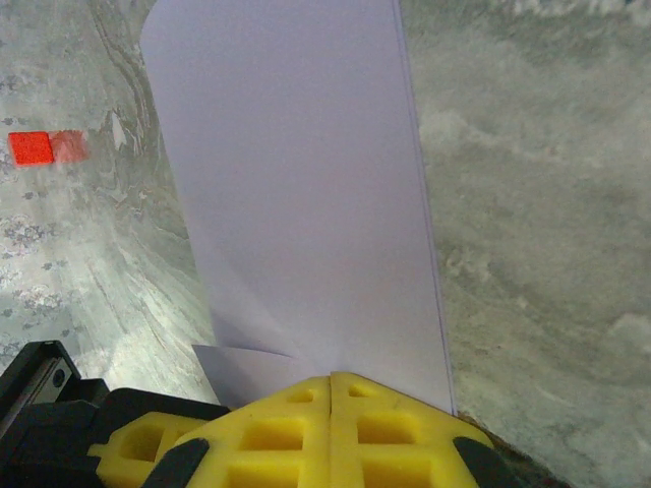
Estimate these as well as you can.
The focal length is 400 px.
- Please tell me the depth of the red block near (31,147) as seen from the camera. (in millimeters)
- 375 mm.
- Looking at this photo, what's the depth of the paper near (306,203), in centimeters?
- 8.9 cm.
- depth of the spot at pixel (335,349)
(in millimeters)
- 93 mm.
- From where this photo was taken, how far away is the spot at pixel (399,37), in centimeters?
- 6.2 cm.
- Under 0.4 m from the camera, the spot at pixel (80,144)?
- Yes.
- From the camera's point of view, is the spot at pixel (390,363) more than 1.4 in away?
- Yes.
